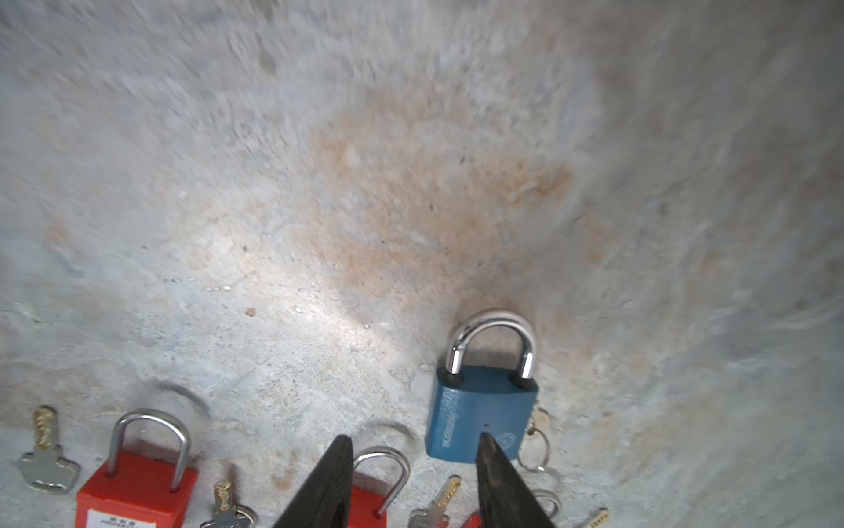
> Work out the vector from the gripper's fingertips to the curved steel shackle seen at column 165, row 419, giving x, y, z in inches along the camera axes x right, y down, z forward.
(-3.9, 0.1, 1.1)
> If the gripper had to move its fingertip point to the silver key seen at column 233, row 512, what x, y, z displacement in inches along the camera axes (x right, y down, z forward) would that be?
(-3.6, 2.5, 2.5)
> Where would the blue padlock be in the camera's coordinate system (x right, y down, z forward)? Give x, y, z in inches.
(1.3, 1.7, 4.8)
